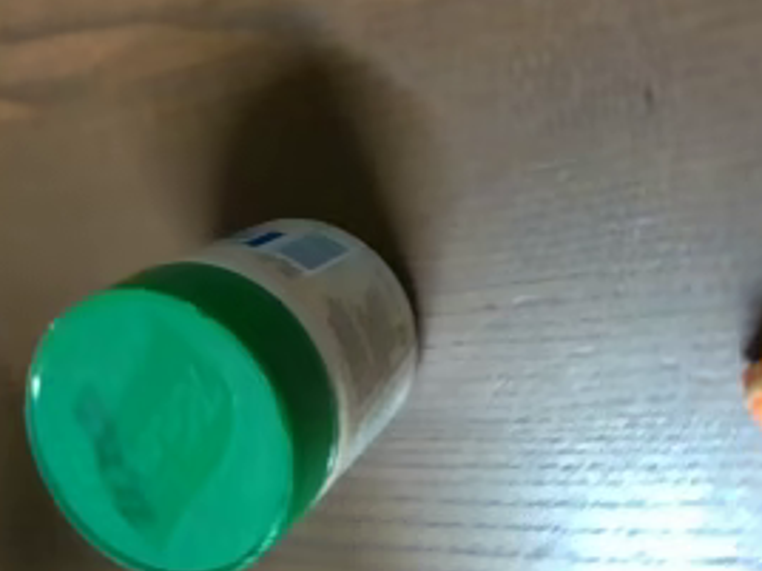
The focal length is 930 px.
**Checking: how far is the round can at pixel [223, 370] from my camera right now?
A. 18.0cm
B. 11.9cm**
A

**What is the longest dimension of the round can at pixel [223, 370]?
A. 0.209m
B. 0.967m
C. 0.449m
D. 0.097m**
D

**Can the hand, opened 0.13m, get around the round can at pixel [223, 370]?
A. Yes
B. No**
A

